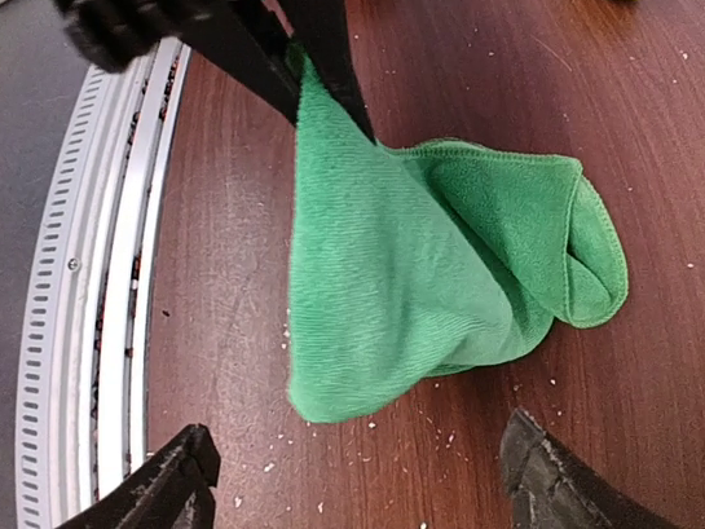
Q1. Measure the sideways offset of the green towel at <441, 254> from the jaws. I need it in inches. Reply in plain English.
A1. The side offset from the fingertips to the green towel at <441, 254> works out to 1.3 inches to the right.

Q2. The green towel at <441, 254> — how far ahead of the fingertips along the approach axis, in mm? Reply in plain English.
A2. In the gripper's forward direction, the gap from the tips to the green towel at <441, 254> measures 91 millimetres.

